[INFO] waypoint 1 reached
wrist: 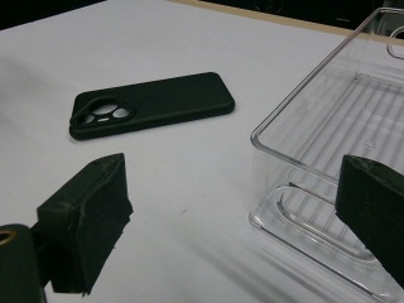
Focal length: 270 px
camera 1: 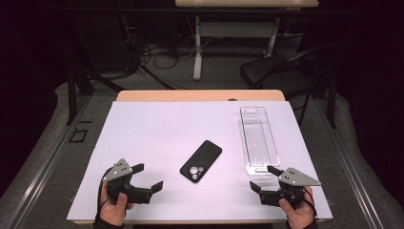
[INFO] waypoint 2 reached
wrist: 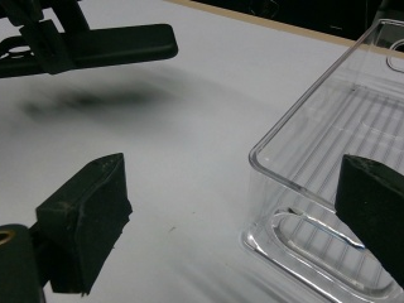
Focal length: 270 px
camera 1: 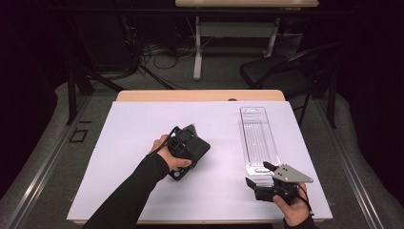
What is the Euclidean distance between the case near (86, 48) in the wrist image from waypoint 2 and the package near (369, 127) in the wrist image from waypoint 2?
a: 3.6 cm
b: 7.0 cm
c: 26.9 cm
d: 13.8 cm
c
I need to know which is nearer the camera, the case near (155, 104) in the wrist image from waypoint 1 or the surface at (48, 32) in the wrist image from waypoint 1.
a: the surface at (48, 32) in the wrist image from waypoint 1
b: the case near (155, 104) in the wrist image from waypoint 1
b
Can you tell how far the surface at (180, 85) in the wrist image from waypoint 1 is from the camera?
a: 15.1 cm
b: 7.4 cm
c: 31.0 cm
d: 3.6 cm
c
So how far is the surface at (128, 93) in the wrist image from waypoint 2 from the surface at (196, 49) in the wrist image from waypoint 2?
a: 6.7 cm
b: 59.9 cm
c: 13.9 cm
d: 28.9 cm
c
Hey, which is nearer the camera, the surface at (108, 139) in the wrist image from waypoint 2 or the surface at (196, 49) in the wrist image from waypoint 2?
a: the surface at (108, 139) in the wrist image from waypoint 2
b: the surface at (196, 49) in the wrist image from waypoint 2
a
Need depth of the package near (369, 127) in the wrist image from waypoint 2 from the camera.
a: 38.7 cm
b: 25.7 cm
b
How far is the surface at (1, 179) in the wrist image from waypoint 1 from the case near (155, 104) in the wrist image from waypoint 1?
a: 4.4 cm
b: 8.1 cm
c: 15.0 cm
c
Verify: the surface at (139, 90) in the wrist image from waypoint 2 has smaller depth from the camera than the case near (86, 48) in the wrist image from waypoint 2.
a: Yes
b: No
b
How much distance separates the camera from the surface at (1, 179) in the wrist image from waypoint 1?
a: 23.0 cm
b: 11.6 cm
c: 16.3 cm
a
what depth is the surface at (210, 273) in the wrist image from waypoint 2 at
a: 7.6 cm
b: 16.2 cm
b
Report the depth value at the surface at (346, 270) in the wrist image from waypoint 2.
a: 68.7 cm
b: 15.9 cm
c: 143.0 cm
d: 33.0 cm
b
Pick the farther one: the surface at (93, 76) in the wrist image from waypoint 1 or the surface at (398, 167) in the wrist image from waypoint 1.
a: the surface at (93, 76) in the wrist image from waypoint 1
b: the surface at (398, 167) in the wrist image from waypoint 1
a
